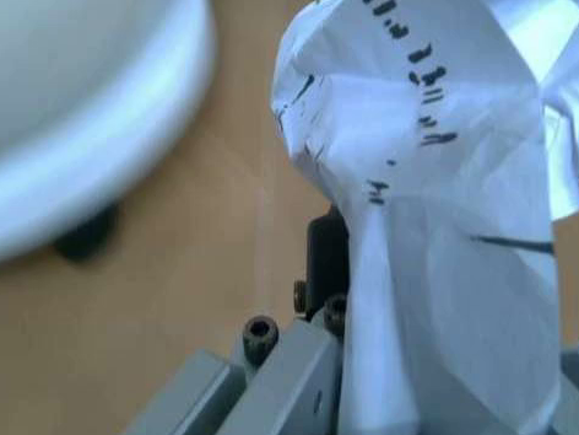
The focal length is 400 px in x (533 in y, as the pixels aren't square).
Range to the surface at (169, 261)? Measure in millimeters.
approx. 389 millimeters

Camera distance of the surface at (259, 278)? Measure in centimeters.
approx. 37.0 centimeters

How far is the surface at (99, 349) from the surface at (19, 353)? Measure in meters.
approx. 0.071 meters

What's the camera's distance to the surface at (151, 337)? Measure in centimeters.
approx. 35.3 centimeters

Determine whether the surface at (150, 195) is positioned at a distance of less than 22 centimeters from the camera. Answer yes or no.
no

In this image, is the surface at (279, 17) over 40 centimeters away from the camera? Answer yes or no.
yes

